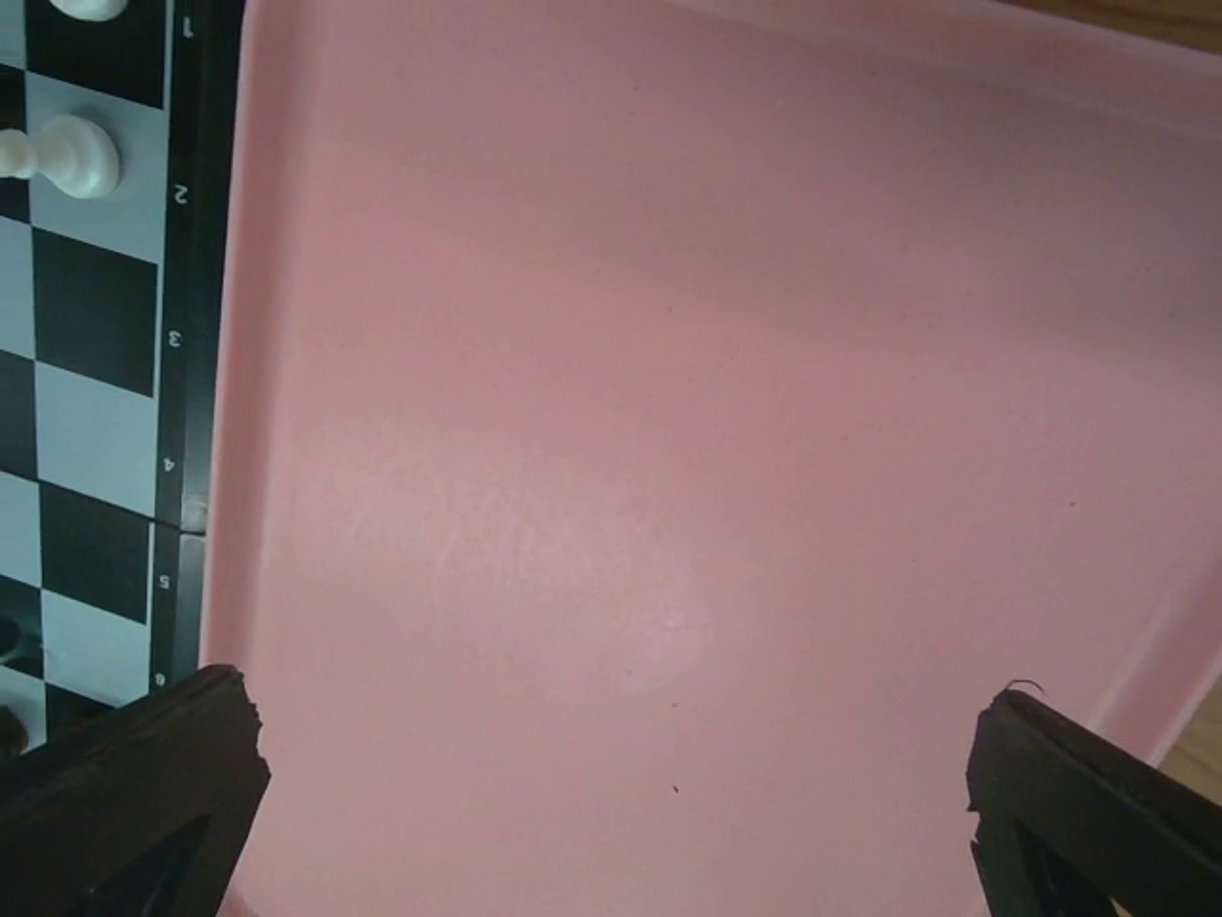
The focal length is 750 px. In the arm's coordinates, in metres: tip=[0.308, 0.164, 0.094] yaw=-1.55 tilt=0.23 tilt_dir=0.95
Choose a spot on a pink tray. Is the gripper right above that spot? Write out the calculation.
Pink tray: at (722, 396)
Where the gripper would land: (688, 500)
Offset right in the picture ≈ 0.007 m
Offset up in the picture ≈ 0.025 m
Picture right, in the arm's axes = (cos(yaw), sin(yaw)) = (cos(-1.55), sin(-1.55)) = (0.021, -1.000)
Picture up, in the arm's axes = (-sin(yaw), cos(yaw)) = (1.000, 0.021)
Move = offset right × picture right + offset up × picture up = 0.007 × (0.021, -1.000) + 0.025 × (1.000, 0.021) = (0.025, -0.006) m
Goal = tip + move = (0.308, 0.164) + (0.025, -0.006) = (0.333, 0.158) m
Distance to move = √(0.025² + (-0.006)²) = 0.026 m
Lined up (within 0.02 m)? 0.026 ≥ 0.02, so no
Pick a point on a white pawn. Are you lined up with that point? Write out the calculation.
White pawn: at (69, 151)
Where the gripper would land: (688, 500)
Offset right in the picture ≈ -0.127 m
Offset up in the picture ≈ 0.075 m
Picture right, in the arm's axes = (cos(yaw), sin(yaw)) = (cos(-1.55), sin(-1.55)) = (0.021, -1.000)
Picture up, in the arm's axes = (-sin(yaw), cos(yaw)) = (1.000, 0.021)
Move = offset right × picture right + offset up × picture up = -0.127 × (0.021, -1.000) + 0.075 × (1.000, 0.021) = (0.072, 0.129) m
Goal = tip + move = (0.308, 0.164) + (0.072, 0.129) = (0.380, 0.293) m
Distance to move = √(0.072² + 0.129²) = 0.148 m
Lined up (within 0.02 m)? 0.148 ≥ 0.02, so no
